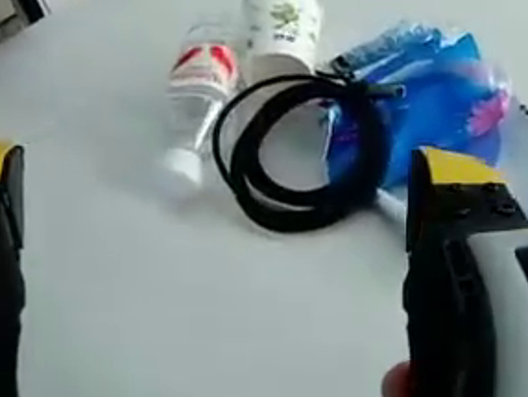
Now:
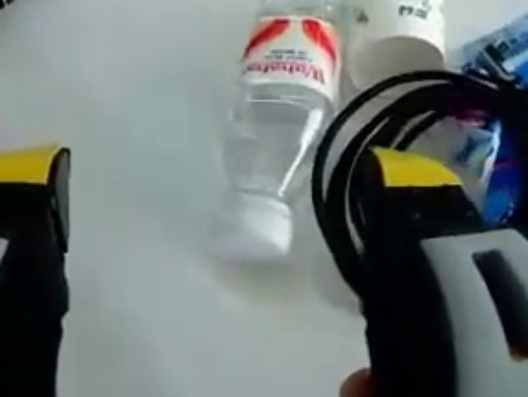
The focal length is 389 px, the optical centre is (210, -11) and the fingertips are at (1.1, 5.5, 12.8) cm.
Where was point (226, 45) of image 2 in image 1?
[160, 69]
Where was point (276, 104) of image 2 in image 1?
[190, 97]
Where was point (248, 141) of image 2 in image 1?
[179, 131]
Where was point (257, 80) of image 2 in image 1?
[176, 84]
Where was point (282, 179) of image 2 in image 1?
[196, 141]
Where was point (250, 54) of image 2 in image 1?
[174, 71]
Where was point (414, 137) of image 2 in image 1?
[281, 116]
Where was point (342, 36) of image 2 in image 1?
[238, 56]
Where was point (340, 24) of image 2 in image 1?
[237, 49]
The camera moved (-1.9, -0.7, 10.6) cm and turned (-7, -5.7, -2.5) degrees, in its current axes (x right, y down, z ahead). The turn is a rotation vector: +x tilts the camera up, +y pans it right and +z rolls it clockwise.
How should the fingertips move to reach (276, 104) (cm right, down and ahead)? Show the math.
Match in image 1: (190, 97)
Lens distortion: small
Corrected for the turn = (190, 97) rotated by (7, 5.7, 2.5) degrees = (225, 47)
Disparity in y = 47 - 104 = -57 px
Pixels from centre = 47 - (-11) = 58 px
Depth = (focal length × move down - pixels from centre × move ahead) / disparity = (389 × (-0.7) - 58 × 10.6) / (-57) = (-272.3 - 614.8) / (-57) = -887.1 / (-57) = 15.6 cm
Right of the camera ≈ 2.7 cm
Down from the camera ≈ 4.8 cm
Offset = (right, down, depth) - fingertips = (2.7, 4.8, 15.6) - (1.1, 5.5, 12.8) = (1.6, -0.7, 2.8) cm
Is that point where the fingertips would close? no
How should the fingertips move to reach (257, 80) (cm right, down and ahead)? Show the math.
Match in image 1: (176, 84)
Lens distortion: small
Corrected for the turn = (176, 84) rotated by (7, 5.7, 2.5) degrees = (212, 34)
Disparity in y = 34 - 80 = -46 px
Pixels from centre = 34 - (-11) = 45 px
Depth = (focal length × move down - pixels from centre × move ahead) / disparity = (389 × (-0.7) - 45 × 10.6) / (-46) = (-272.3 - 477) / (-46) = -749.3 / (-46) = 16.3 cm
Right of the camera = (x - centre x) × depth / focal length = (257 - 210) × 16.3 / 389 = 2.0 cm
Down from the camera = (y - centre y) × depth / focal length = (80 - (-11)) × 16.3 / 389 = 3.8 cm
Offset = (right, down, depth) - fingertips = (2.0, 3.8, 16.3) - (1.1, 5.5, 12.8) = (0.9, -1.7, 3.5) cm
Is that point where the fingertips would close? no
